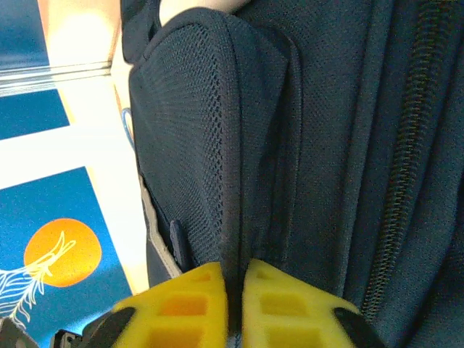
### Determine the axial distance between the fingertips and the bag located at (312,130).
~2.7 cm.

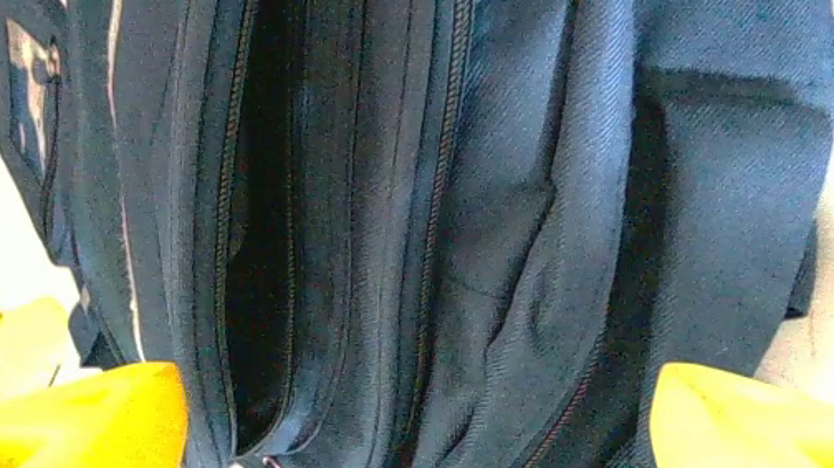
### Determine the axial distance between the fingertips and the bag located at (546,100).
~6.4 cm.

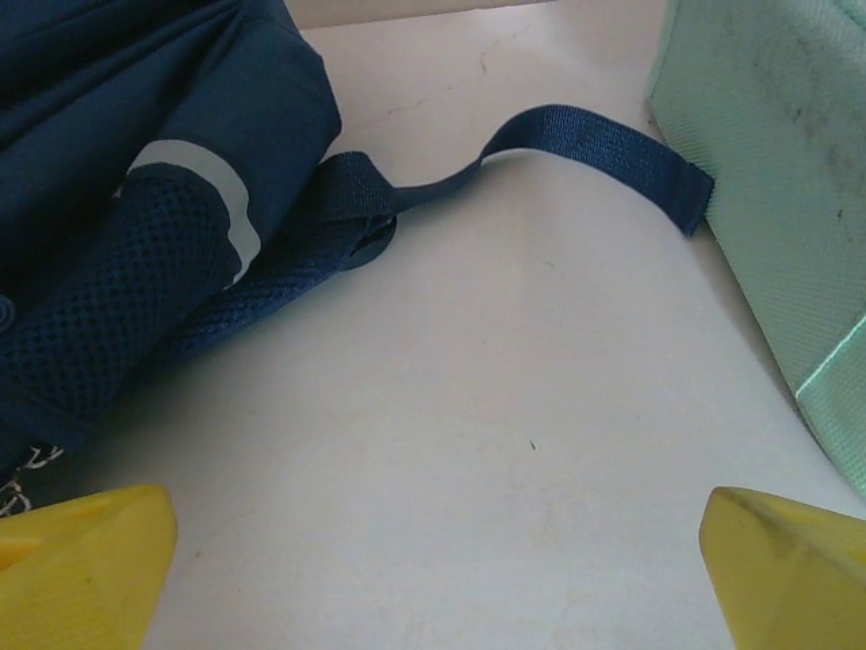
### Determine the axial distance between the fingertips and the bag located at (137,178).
~8.4 cm.

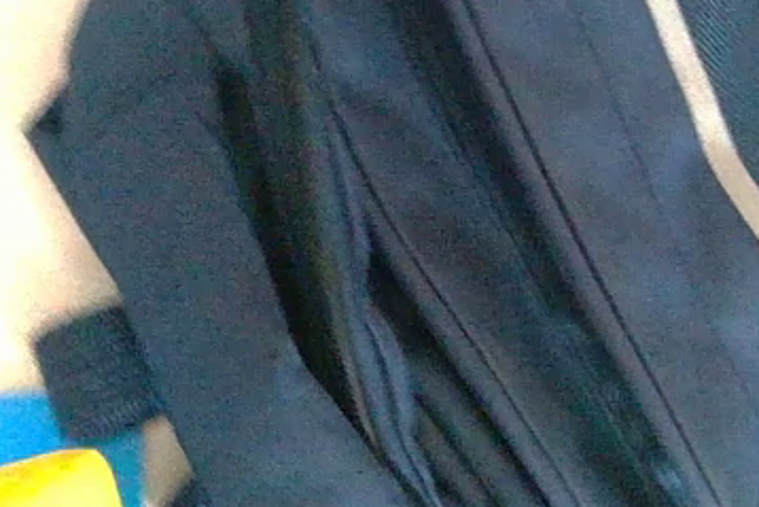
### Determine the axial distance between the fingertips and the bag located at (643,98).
~11.6 cm.

